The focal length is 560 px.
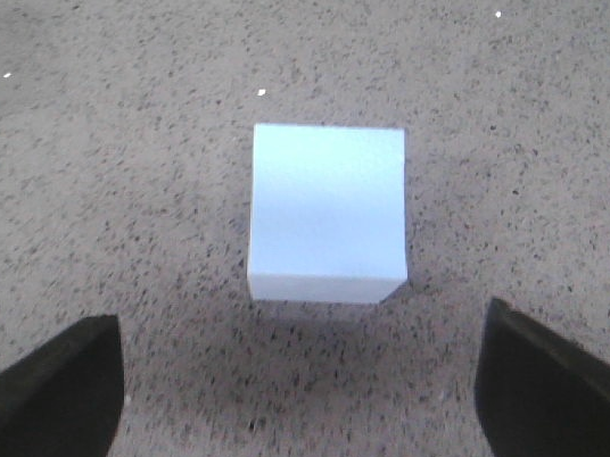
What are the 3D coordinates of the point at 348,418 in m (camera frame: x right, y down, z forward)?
(0.019, 0.084, 0.247)

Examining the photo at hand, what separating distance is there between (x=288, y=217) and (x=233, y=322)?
73 millimetres

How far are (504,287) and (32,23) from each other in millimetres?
282

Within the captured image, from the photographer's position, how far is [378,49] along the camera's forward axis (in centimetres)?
30.6

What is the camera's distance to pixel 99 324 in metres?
0.097

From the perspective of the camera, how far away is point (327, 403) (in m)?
0.249

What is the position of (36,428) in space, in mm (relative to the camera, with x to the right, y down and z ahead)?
(-36, 27, 76)

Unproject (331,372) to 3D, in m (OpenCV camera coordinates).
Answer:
(0.012, 0.065, 0.253)

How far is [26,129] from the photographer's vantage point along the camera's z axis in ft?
0.930

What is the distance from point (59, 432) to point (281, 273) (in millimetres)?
125

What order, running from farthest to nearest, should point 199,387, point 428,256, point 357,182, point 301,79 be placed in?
point 301,79 → point 428,256 → point 199,387 → point 357,182

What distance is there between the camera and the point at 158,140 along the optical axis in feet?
0.932

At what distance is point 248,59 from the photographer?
30.1 cm

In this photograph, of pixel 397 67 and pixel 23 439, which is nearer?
pixel 23 439

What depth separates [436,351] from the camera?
258 mm

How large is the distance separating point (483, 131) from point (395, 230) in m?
0.114

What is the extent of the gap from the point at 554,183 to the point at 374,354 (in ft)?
0.416

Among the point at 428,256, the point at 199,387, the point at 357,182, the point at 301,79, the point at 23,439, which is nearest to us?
the point at 23,439

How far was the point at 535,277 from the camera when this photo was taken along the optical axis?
270 millimetres

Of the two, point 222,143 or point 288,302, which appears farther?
point 222,143

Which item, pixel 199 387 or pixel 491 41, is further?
pixel 491 41

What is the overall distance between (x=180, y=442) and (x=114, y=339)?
6.33 inches

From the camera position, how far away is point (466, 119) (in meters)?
0.294
